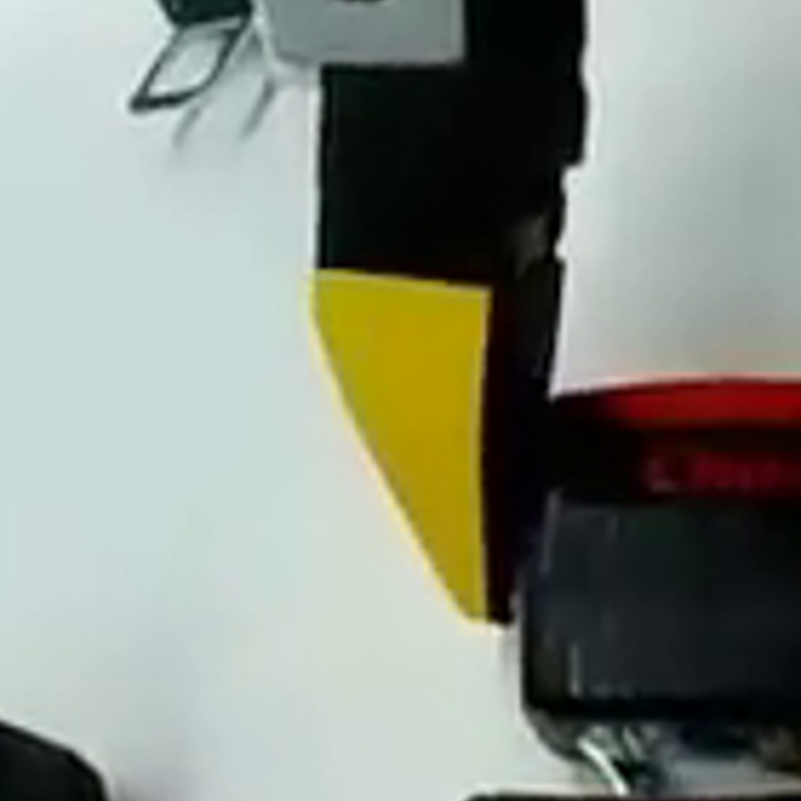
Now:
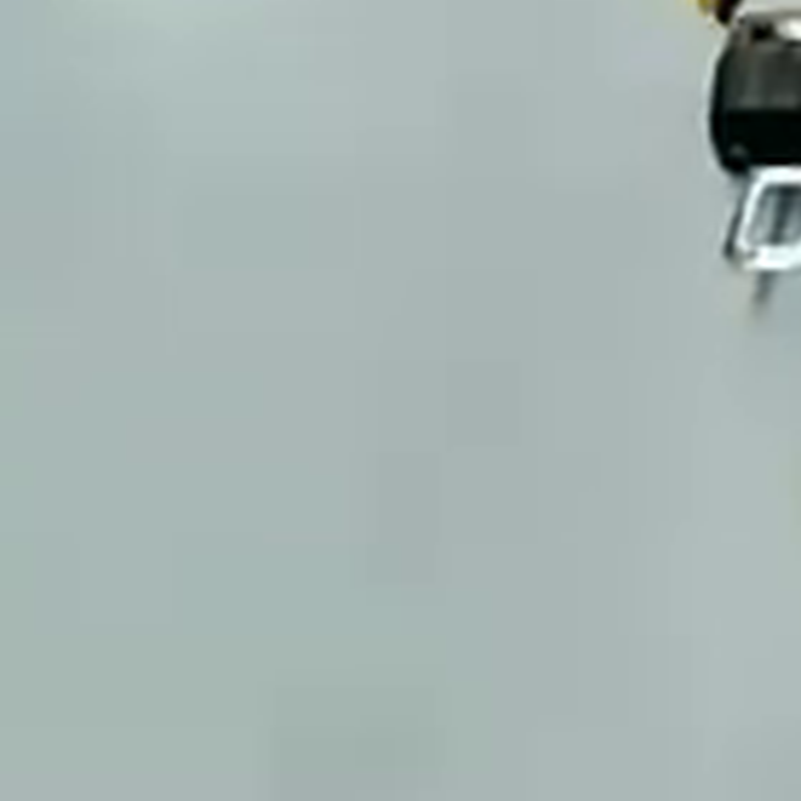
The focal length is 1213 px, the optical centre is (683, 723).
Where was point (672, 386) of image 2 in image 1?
[80, 248]
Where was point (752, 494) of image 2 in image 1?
[123, 341]
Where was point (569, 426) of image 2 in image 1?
out of view
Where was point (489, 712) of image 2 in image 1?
out of view
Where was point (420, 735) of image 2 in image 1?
out of view
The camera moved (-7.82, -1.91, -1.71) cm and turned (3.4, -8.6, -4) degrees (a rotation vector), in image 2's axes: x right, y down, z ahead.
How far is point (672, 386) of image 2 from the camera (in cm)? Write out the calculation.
Same point in image 1: (80, 248)
Lens distortion: too large to triangulate
Estimated depth: about 24.3 cm
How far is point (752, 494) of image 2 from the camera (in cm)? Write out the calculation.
Same point in image 1: (123, 341)
Lens distortion: too large to triangulate
Estimated depth: about 22.6 cm
